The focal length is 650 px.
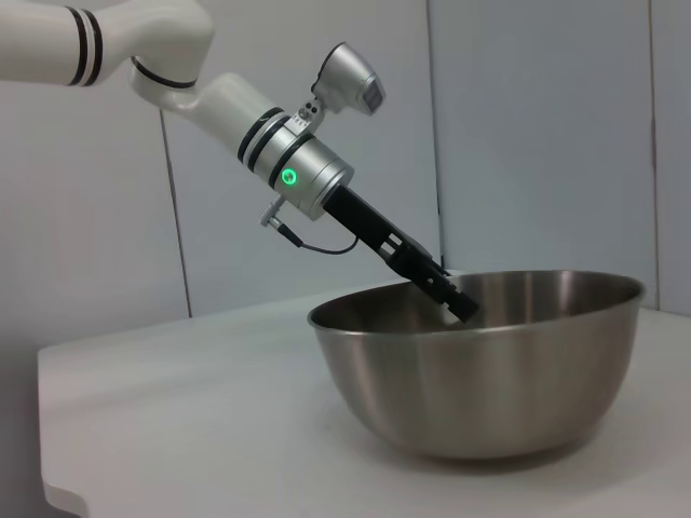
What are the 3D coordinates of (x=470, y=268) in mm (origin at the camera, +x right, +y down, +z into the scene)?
(175, 11, 973)

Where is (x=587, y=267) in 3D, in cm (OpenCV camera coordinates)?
(27.5, 0.8, 77.0)

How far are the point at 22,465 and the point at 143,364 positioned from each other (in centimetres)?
25.7

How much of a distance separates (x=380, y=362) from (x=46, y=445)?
29.3 centimetres

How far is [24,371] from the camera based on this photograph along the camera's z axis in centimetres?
78.5

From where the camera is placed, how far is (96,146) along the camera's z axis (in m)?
0.785

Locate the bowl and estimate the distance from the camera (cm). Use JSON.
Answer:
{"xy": [486, 378], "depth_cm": 35.5}

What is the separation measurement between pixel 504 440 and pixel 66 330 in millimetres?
609

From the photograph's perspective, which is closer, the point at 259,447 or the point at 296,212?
the point at 259,447

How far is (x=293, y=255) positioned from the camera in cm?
91.3

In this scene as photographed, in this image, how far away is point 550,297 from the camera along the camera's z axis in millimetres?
493

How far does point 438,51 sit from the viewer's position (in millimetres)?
931

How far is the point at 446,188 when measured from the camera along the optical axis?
0.982 m

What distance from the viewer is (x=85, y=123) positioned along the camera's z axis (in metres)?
0.777

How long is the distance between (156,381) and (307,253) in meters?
0.347

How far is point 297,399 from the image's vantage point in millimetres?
542

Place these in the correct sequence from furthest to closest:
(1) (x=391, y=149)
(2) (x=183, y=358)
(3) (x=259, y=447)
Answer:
(1) (x=391, y=149)
(2) (x=183, y=358)
(3) (x=259, y=447)

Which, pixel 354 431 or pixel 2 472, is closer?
pixel 354 431
